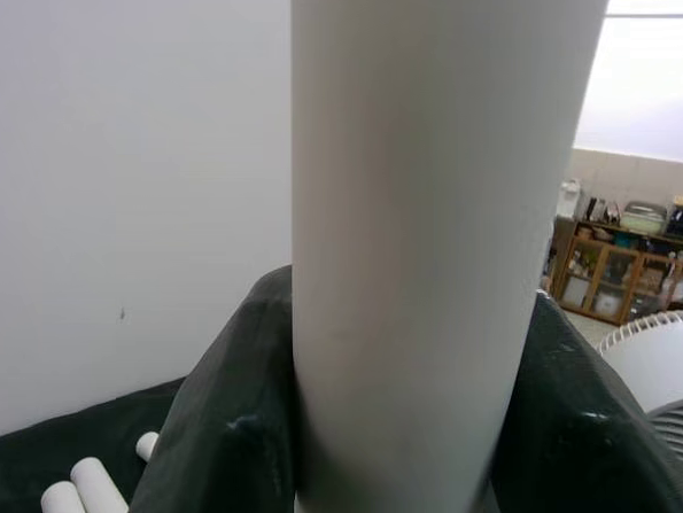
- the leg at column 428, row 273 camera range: 2.1 inches
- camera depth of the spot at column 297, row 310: 2.4 inches
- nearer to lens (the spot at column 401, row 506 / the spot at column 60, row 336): the spot at column 401, row 506
